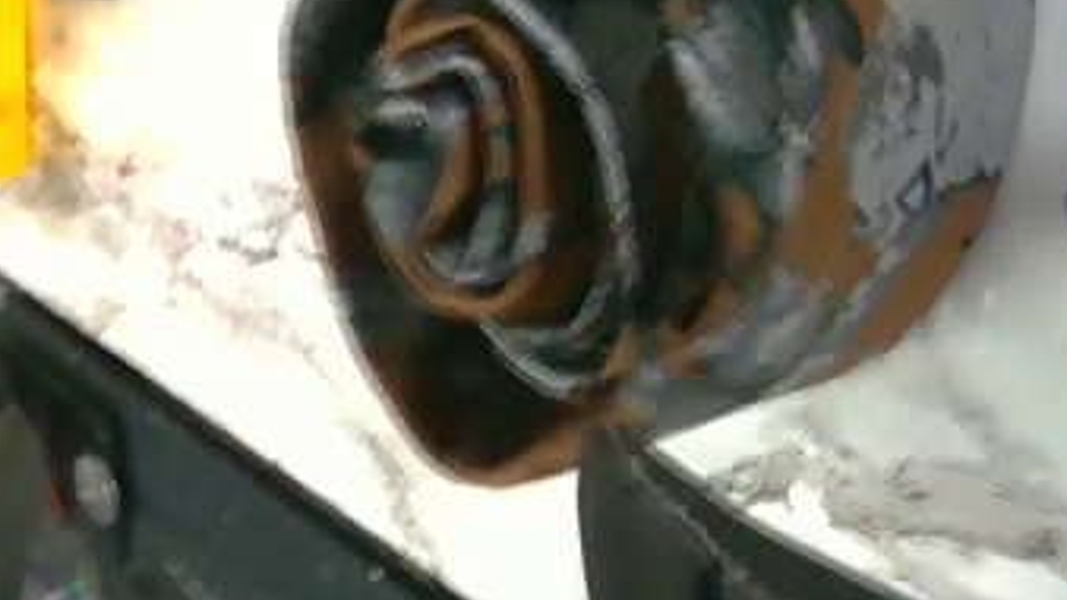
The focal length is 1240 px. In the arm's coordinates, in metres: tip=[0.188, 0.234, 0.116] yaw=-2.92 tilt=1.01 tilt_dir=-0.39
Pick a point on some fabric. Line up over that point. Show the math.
Fabric: pixel (519, 86)
Spot straight below the gripper: (557, 358)
Error right in the image ≈ -0.007 m
Error up in the image ≈ 0.037 m
Image right, in the arm's axes = (cos(yaw), sin(yaw)) = (cos(-2.92), sin(-2.92)) = (-0.976, -0.220)
Image up, in the arm's axes = (-sin(yaw), cos(yaw)) = (0.220, -0.976)
Move = error right * image right + error up * image up = -0.007 * (-0.976, -0.220) + 0.037 * (0.220, -0.976) = (0.015, -0.035) m
New position = tip + move = (0.188, 0.234) + (0.015, -0.035) = (0.203, 0.199) m
Distance to move = sqrt(0.015^2 + (-0.035)^2) = 0.038 m
Lined up already (within 0.02 m)? 0.038 >= 0.02, so no
